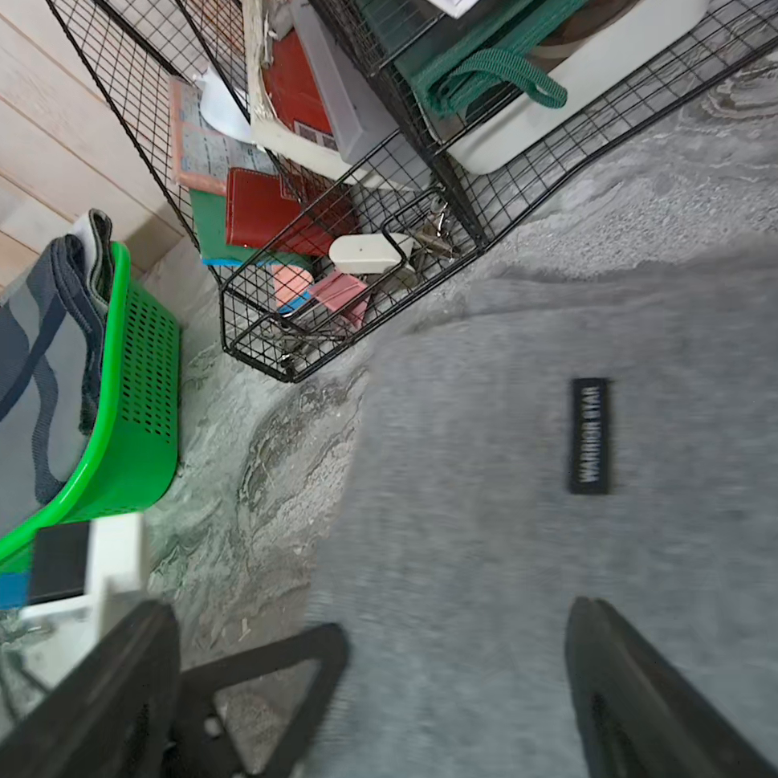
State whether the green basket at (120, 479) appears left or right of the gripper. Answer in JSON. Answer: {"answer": "left"}
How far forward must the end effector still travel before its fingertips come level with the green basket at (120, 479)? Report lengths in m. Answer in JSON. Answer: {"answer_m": 0.268}
